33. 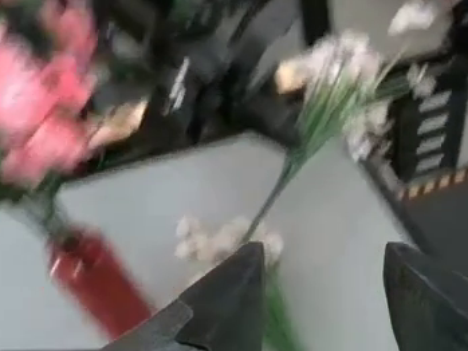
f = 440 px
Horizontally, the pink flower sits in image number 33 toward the left.
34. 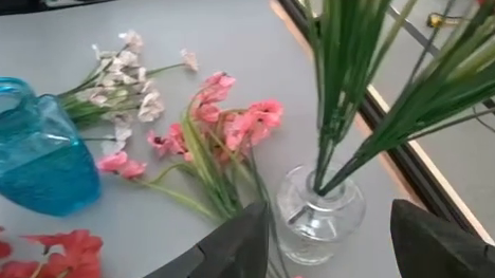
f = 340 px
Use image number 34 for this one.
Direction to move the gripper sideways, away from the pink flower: right.
